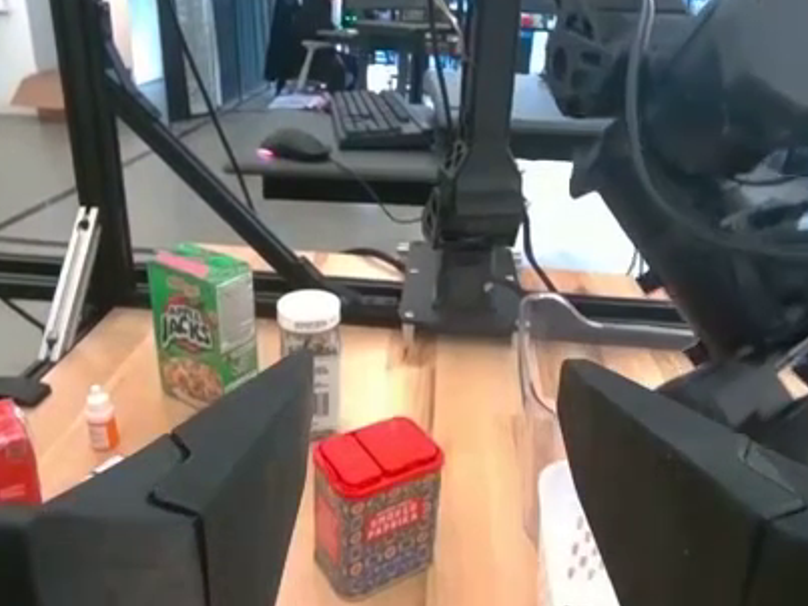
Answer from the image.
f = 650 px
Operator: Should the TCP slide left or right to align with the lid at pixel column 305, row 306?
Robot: left
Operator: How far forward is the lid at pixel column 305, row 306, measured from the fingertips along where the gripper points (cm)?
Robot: 32.7
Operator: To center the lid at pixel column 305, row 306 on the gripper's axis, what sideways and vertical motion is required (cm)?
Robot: 6.9 left, 13.1 down
